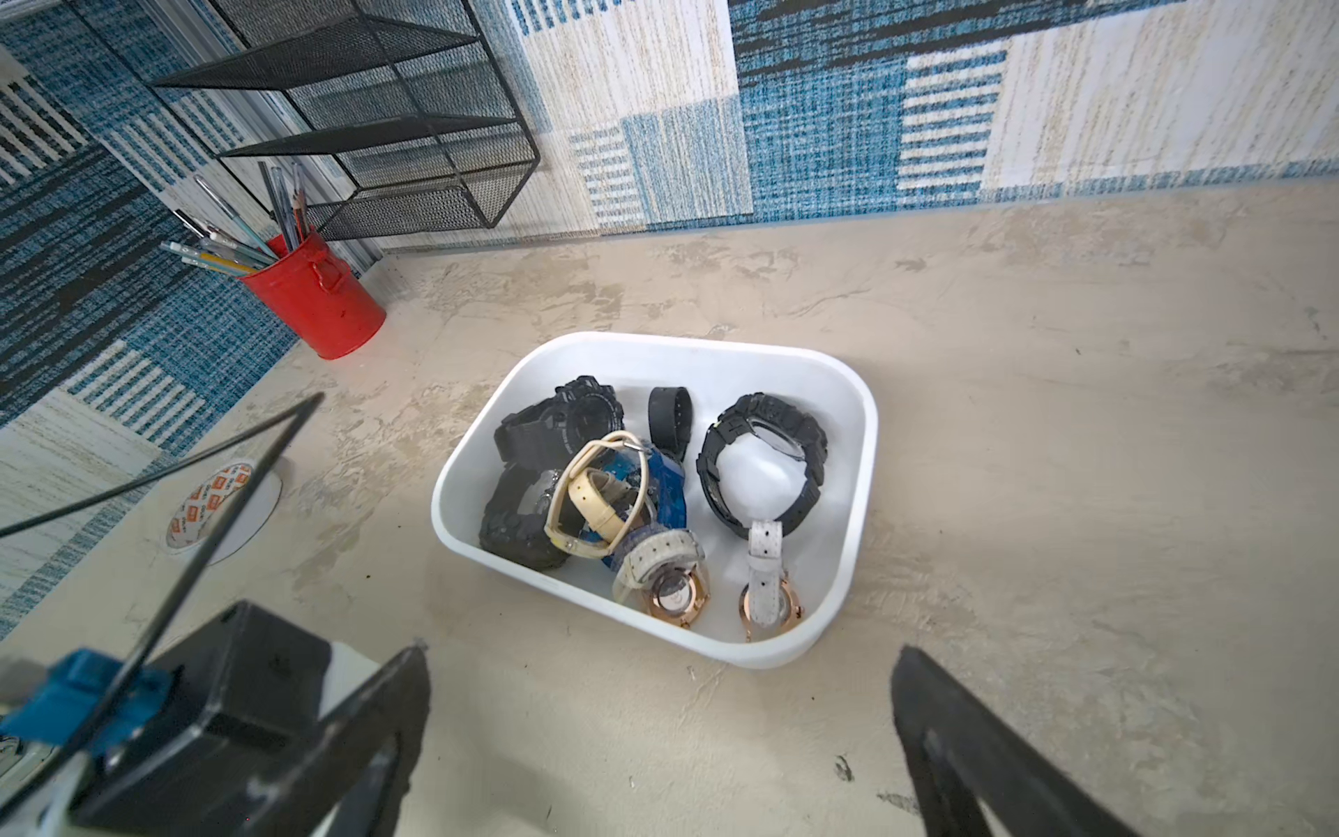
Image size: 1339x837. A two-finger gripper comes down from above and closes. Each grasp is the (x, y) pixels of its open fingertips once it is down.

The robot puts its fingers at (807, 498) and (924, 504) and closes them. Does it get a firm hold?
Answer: Yes

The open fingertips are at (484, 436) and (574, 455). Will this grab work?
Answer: Yes

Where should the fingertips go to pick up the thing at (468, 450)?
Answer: [[651, 596], [697, 711]]

